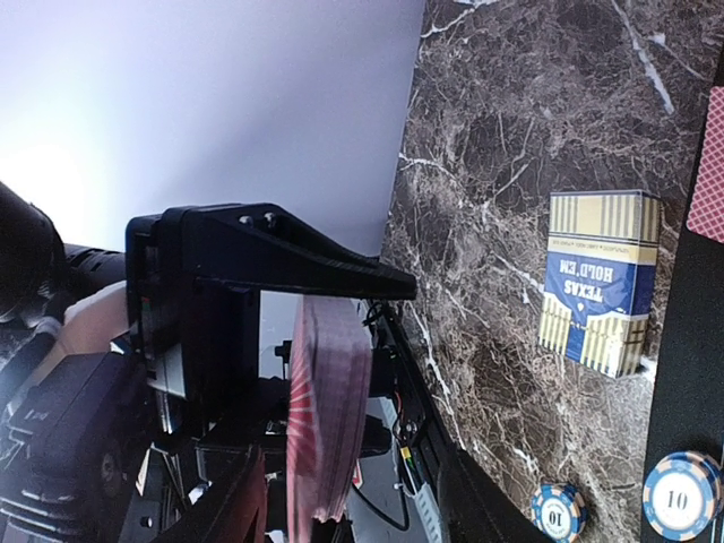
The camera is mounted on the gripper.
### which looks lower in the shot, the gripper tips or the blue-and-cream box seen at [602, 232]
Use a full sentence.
In the shot, the gripper tips appear lower than the blue-and-cream box seen at [602, 232].

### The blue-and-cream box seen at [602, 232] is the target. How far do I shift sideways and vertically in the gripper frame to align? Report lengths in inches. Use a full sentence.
To center the blue-and-cream box seen at [602, 232] on the tool axis, the gripper moves 4.9in right and 1.3in up.

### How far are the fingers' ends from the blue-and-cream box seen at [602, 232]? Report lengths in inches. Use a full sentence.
The blue-and-cream box seen at [602, 232] sits 6.3in from the gripper's fingertips.

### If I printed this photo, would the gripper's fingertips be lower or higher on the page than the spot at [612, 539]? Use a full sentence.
The gripper's fingertips are higher in the photo.

